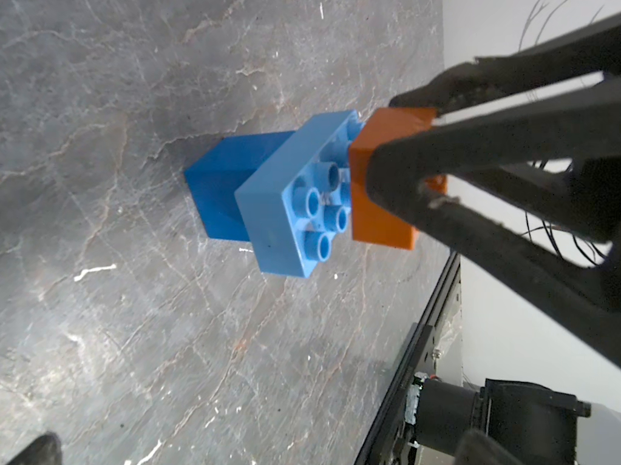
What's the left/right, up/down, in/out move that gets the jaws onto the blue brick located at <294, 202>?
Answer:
right by 1.2 cm, up by 3.4 cm, forward by 5.5 cm
